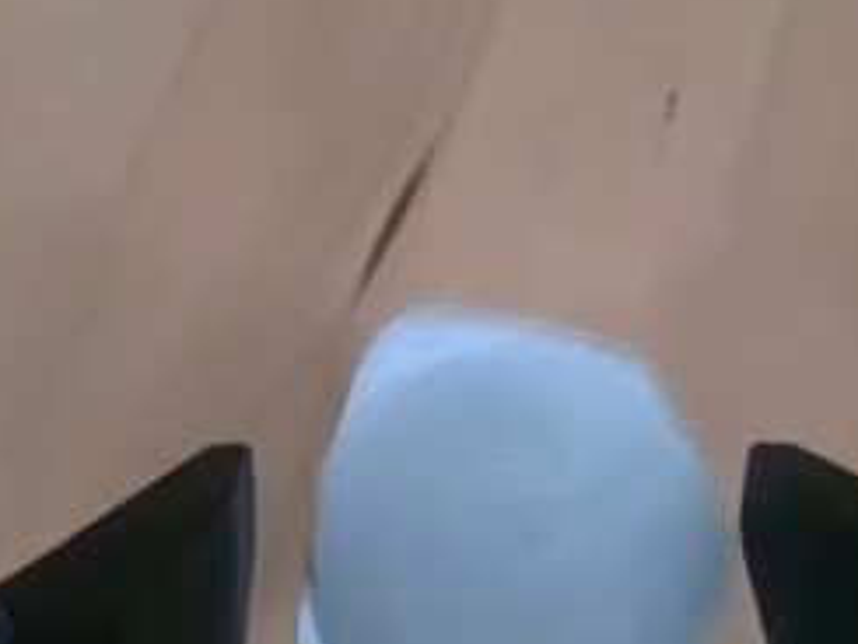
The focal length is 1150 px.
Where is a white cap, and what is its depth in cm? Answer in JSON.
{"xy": [509, 533], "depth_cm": 10.8}
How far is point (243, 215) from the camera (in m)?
0.194
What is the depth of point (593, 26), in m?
0.203
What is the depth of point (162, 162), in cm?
19.4
